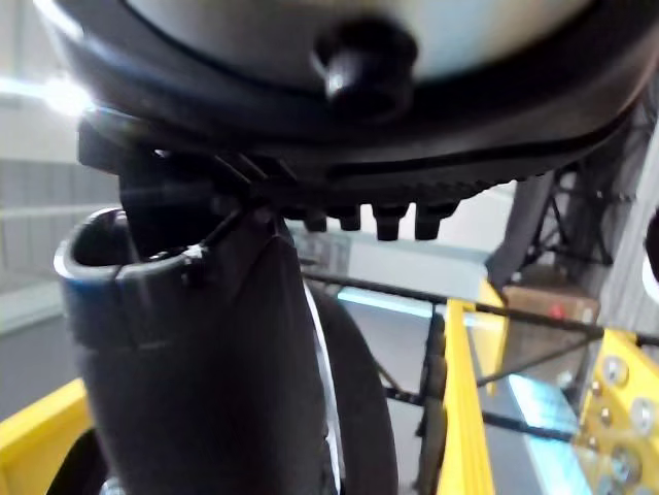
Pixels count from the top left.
<question>Compute the norm of the vector from the surface at (254, 347) to the surface at (470, 147). Measure in mm. Number only.</question>
<answer>59</answer>
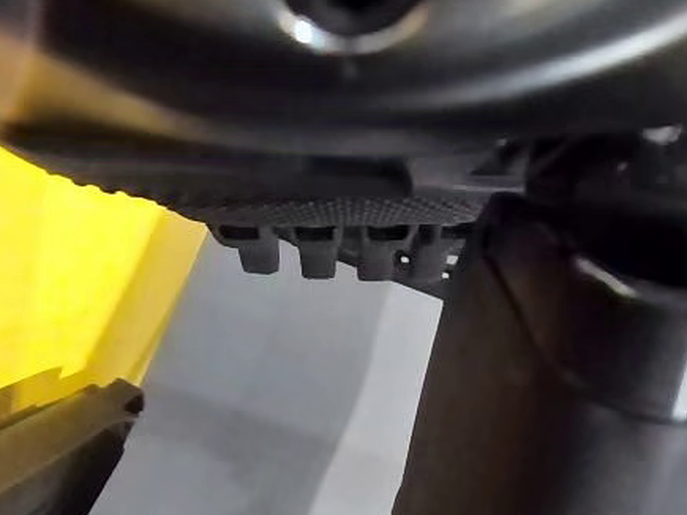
<question>Compute the norm of the vector from the surface at (416, 193) to the surface at (193, 0). Measure in mm. Number only.</question>
<answer>33</answer>
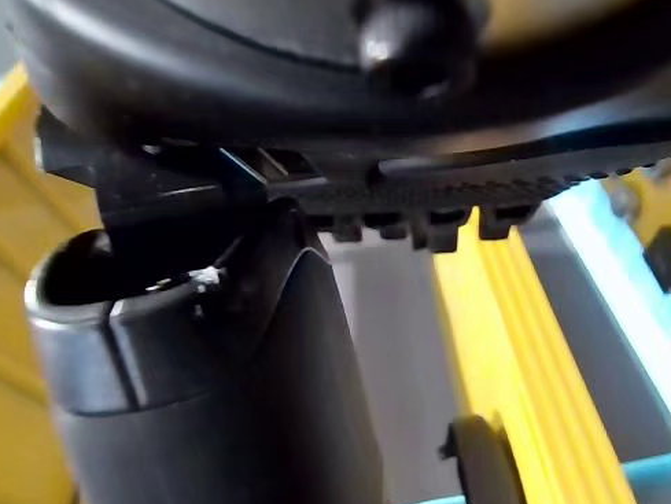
<question>Compute the norm of the vector from the surface at (376, 191) to the surface at (288, 63). Measure in mm. Number only.</question>
<answer>30</answer>
